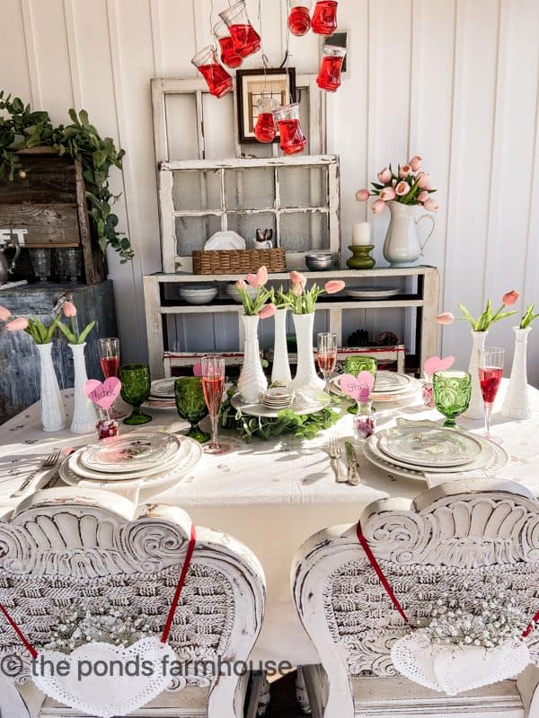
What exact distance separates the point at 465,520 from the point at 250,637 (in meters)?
0.34

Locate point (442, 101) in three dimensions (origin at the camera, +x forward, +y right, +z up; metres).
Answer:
(2.67, 0.83, 1.24)

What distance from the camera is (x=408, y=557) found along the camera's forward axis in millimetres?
724

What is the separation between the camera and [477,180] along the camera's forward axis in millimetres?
2736

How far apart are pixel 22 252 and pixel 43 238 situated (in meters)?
0.20

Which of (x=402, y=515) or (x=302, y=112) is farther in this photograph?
(x=302, y=112)

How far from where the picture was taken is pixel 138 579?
2.42 ft

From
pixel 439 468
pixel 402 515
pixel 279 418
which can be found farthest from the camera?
pixel 279 418

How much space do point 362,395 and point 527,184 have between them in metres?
1.96

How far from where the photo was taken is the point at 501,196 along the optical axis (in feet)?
9.00

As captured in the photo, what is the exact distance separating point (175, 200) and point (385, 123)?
1.09 m

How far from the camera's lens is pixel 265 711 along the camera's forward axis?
1.46 meters

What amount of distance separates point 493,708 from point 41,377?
1.25m

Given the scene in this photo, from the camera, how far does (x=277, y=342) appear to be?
158 cm

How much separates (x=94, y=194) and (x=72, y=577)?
2.28 m

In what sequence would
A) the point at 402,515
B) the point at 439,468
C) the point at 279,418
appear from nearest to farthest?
the point at 402,515 < the point at 439,468 < the point at 279,418

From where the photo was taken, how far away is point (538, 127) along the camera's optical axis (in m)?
2.68

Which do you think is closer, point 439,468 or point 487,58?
point 439,468

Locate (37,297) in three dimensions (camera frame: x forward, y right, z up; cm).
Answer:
(245, -102, 27)

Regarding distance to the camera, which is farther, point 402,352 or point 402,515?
point 402,352

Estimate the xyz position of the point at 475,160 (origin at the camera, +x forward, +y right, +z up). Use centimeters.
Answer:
(272, 101, 97)

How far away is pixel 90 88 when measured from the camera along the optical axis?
2.69 m

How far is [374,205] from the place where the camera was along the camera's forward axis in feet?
8.28
